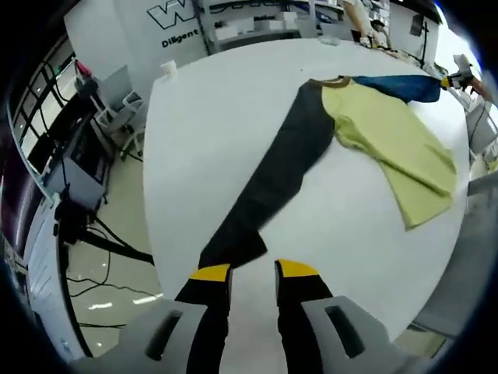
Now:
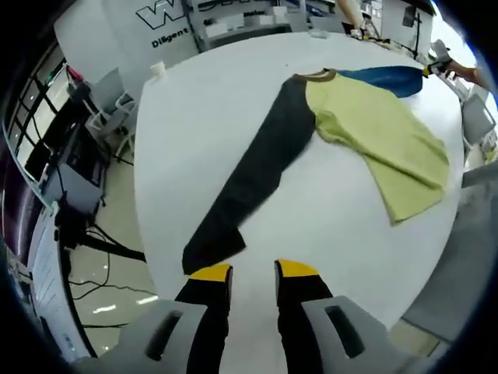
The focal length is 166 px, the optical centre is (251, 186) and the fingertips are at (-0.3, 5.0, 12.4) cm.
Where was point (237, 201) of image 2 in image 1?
[258, 204]
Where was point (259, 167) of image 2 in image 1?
[279, 170]
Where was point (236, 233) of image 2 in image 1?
[256, 236]
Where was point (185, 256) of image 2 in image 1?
[202, 260]
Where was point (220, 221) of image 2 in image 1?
[240, 224]
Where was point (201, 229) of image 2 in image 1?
[220, 231]
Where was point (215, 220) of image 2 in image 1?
[235, 223]
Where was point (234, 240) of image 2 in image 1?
[255, 243]
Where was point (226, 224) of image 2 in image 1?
[247, 227]
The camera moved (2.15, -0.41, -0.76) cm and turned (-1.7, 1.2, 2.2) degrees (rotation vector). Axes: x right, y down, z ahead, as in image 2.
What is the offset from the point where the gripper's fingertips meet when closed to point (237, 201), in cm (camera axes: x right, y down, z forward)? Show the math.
In image 1: (258, 204)
Lens distortion: small
Corrected for the turn = (258, 204) rotated by (1.7, -1.2, -2.2) degrees = (255, 199)
Parallax in x = 255 - 237 = 18 px
Pixels from centre = 255 - 251 = 4 px
Depth = (focal length × move right - pixels from centre × move ahead) / parallax = (166 × 2.15 - 4 × (-0.76)) / 18 = (356.9 - (-3.04)) / 18 = 359.94 / 18 = 20.0 cm
Right of the camera = (x - centre x) × depth / focal length = (237 - 251) × 20.0 / 166 = -1.7 cm
Down from the camera = (y - centre y) × depth / focal length = (201 - 186) × 20.0 / 166 = 1.8 cm
Offset = (right, down, depth) - fingertips = (-1.7, 1.8, 20.0) - (-0.3, 5.0, 12.4) = (-1.4, -3.2, 7.6) cm
Between the fingers? no
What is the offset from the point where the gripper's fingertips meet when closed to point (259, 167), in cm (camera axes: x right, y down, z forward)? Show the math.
In image 1: (279, 170)
Lens distortion: small
Corrected for the turn = (279, 170) rotated by (1.7, -1.2, -2.2) degrees = (275, 164)
Parallax in x = 275 - 259 = 16 px
Pixels from centre = 275 - 251 = 24 px
Depth = (focal length × move right - pixels from centre × move ahead) / parallax = (166 × 2.15 - 24 × (-0.76)) / 16 = (356.9 - (-18.24)) / 16 = 375.14 / 16 = 23.4 cm
Right of the camera = (x - centre x) × depth / focal length = (259 - 251) × 23.4 / 166 = 1.1 cm
Down from the camera = (y - centre y) × depth / focal length = (167 - 186) × 23.4 / 166 = -2.7 cm
Offset = (right, down, depth) - fingertips = (1.1, -2.7, 23.4) - (-0.3, 5.0, 12.4) = (1.4, -7.7, 11.0) cm
Between the fingers? no
